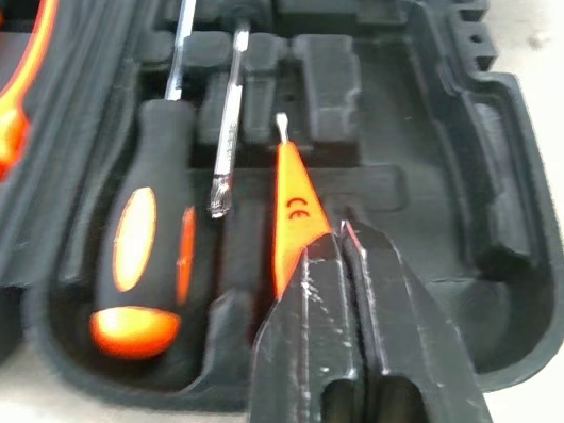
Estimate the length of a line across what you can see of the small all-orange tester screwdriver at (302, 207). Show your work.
Actual size: about 1.2 cm
Edges: (275, 206), (322, 208)
Apparent size = sqrt((322 - 275)^2 + (208 - 206)^2) = 47 px
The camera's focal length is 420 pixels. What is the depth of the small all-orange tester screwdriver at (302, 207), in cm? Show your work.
Distance = focal length * actual size / apparent size = 420 * 1.2 / 47 = 10.7 cm
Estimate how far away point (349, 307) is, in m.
0.065
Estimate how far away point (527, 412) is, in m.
0.106
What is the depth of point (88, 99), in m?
0.128
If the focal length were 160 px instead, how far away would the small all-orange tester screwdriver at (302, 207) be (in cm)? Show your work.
Distance = focal length * actual size / apparent size = 160 * 1.2 / 47 = 4.1 cm
